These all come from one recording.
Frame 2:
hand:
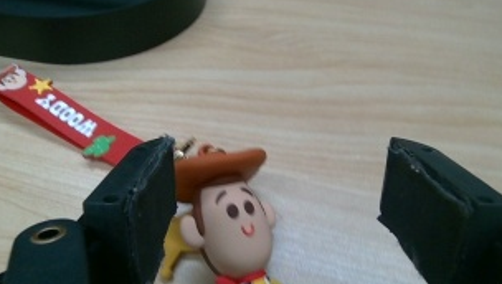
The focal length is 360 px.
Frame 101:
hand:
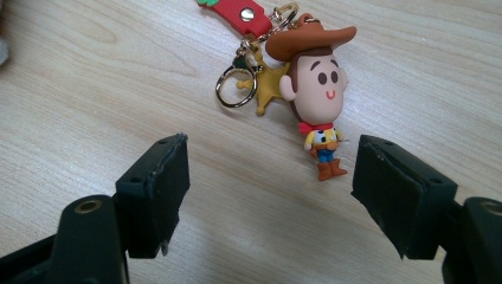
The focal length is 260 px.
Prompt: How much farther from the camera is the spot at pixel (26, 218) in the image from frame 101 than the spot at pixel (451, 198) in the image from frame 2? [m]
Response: 0.056 metres.

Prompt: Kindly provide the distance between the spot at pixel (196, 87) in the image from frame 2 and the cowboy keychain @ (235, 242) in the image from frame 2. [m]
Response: 0.104 metres.

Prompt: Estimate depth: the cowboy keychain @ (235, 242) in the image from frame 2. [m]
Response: 0.115 metres.

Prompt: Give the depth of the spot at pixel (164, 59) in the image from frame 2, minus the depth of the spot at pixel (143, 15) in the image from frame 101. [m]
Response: 0.070 metres.

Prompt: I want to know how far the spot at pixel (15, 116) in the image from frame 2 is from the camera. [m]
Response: 0.178 metres.

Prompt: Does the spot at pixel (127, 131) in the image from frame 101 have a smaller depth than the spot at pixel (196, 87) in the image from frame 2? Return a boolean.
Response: True

